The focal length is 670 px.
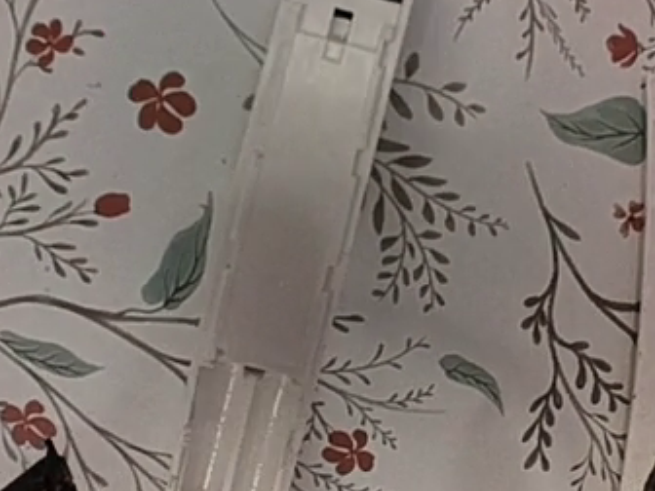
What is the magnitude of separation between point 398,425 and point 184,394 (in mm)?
57

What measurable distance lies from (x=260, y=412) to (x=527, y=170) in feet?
0.307

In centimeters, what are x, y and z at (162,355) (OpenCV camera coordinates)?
(-4.3, 2.9, 16.9)

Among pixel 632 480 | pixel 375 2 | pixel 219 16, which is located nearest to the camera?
pixel 375 2

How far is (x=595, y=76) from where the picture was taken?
172mm

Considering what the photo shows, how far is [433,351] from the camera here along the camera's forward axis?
17.5 centimetres

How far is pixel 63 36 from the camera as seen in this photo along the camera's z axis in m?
0.159

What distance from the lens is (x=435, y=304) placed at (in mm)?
174

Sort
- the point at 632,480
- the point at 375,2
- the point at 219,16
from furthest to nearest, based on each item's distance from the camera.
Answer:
1. the point at 632,480
2. the point at 219,16
3. the point at 375,2

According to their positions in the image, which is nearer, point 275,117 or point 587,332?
point 275,117

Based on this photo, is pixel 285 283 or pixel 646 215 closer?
pixel 285 283

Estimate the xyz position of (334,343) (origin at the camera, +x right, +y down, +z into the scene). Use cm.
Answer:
(0.2, 2.6, 17.2)

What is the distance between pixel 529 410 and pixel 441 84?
9.4 cm

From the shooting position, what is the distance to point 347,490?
0.177 metres

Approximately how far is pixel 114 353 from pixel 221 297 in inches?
1.68

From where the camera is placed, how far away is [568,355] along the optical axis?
17.8 cm

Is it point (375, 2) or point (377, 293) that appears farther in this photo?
point (377, 293)

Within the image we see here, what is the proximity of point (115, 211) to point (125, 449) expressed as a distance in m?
0.064

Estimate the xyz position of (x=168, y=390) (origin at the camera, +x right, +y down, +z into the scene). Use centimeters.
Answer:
(-4.2, 3.9, 17.0)

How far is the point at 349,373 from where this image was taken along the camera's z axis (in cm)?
17.4

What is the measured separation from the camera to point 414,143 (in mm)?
169

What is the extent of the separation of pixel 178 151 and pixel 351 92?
4.9 cm

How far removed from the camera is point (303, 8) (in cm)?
14.0
